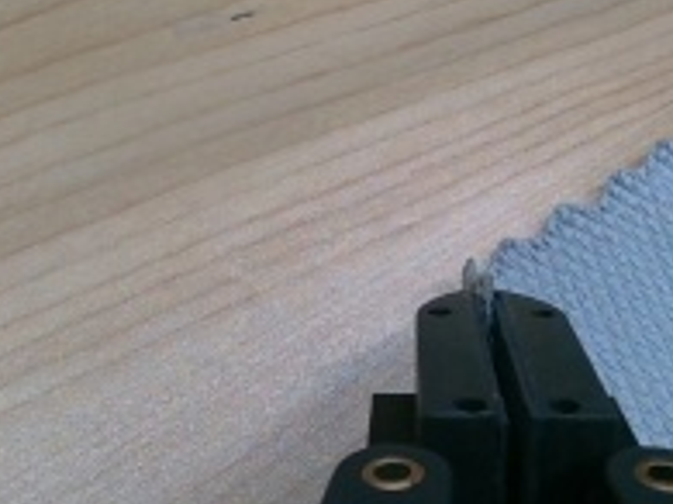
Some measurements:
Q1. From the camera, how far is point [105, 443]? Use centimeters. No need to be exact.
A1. Roughly 11 cm from the viewpoint.

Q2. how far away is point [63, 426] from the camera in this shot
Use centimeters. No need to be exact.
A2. I'd estimate 11 cm.

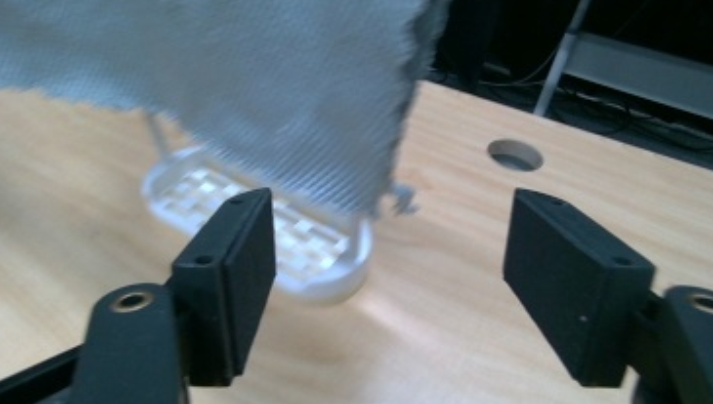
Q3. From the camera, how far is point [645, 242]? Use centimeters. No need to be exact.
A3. Roughly 30 cm from the viewpoint.

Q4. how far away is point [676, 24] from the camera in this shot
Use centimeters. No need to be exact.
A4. I'd estimate 145 cm.

